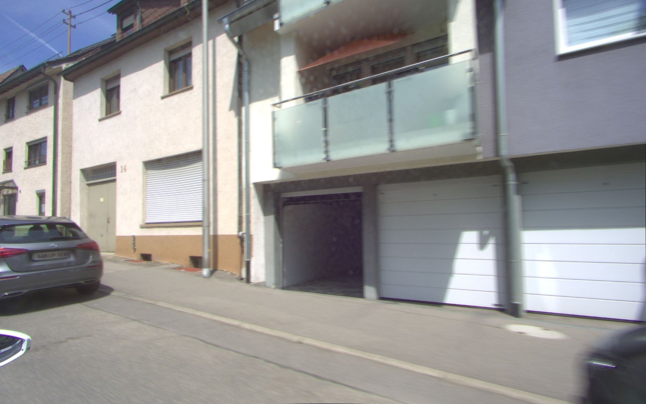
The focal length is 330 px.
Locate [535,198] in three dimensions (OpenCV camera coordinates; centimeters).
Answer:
(351, -15, 547)

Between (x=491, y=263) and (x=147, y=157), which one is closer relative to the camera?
(x=491, y=263)

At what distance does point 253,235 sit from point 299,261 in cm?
172

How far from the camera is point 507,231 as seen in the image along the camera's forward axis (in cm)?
539

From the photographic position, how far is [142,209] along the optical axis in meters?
10.0

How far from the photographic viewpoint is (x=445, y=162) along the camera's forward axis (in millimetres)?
5647

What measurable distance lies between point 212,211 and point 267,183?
169cm

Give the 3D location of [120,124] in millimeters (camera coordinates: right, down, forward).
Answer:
(-6654, -2656, 10844)

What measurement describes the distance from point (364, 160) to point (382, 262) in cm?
210

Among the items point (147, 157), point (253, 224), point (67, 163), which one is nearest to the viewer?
point (253, 224)

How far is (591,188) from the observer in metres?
5.11

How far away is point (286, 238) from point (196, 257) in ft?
8.62

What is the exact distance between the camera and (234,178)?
26.6 feet

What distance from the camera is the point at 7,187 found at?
15.3 m

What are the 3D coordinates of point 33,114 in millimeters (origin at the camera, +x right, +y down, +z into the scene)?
(-12580, -3898, 14348)

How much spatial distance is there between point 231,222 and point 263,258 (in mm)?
1169

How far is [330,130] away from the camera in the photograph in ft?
19.4

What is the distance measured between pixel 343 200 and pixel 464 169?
2.62 metres

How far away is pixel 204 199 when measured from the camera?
7.58 metres

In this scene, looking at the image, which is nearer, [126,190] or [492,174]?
[492,174]

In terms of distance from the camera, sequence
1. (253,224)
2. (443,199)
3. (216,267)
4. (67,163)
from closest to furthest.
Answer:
(443,199)
(253,224)
(216,267)
(67,163)

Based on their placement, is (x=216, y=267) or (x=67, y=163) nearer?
(x=216, y=267)

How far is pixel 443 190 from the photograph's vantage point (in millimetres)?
6201
